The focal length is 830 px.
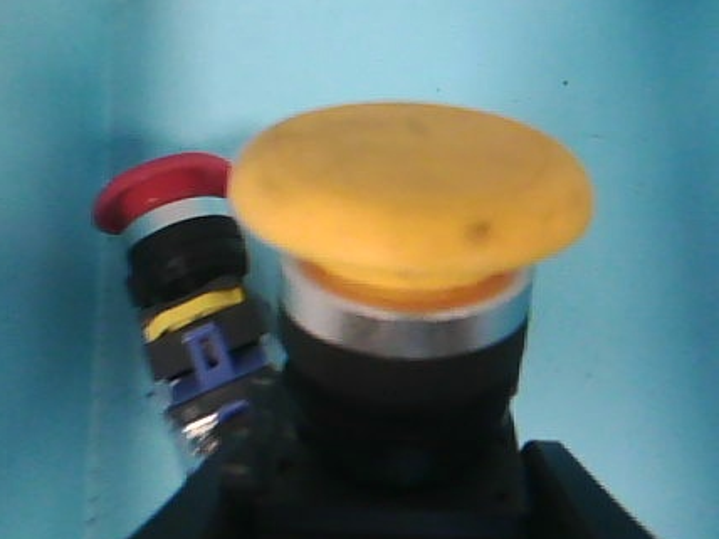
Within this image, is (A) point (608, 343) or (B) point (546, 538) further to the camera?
(A) point (608, 343)

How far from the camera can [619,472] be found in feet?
0.715

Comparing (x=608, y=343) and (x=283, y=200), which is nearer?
(x=283, y=200)

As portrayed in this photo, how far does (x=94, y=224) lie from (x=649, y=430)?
0.157 m

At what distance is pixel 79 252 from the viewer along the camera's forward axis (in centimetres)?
23.1

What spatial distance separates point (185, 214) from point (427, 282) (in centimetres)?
13.7

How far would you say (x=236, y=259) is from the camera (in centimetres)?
21.1

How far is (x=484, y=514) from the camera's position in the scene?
9.3cm

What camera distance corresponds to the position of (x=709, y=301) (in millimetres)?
226

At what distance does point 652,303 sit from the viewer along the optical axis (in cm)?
22.8

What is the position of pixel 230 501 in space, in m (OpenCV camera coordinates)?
(-0.015, 0.026, 0.094)

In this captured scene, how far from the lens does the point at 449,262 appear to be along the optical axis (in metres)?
0.081

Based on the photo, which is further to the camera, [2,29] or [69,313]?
[69,313]

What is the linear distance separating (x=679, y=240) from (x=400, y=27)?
0.105m

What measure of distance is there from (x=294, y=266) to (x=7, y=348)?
128mm

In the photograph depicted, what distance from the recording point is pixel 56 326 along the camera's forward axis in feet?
0.711

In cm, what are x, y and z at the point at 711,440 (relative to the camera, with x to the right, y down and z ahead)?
(9.4, 4.6, 21.7)
